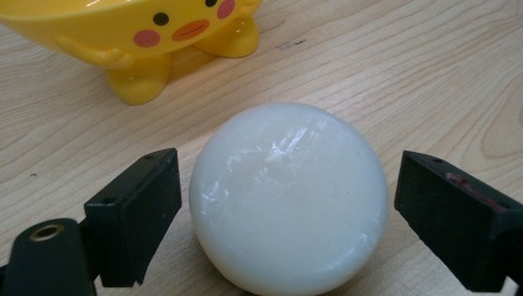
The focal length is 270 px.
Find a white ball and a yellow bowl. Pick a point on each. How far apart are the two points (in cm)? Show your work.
White ball: pixel (288, 190), depth ≈ 8.2 cm
Yellow bowl: pixel (122, 33), depth ≈ 10.1 cm
Offset in the image plane ≈ 8.3 cm
Depth offset = 10.1 - 8.2 = 1.9 cm
Distance = sqrt(offset in the image plane^2 + depth offset^2) = sqrt(8.3^2 + 1.9^2) = 8.5 cm
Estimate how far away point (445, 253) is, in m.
0.071
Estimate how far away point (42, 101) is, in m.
0.144
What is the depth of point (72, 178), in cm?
12.4
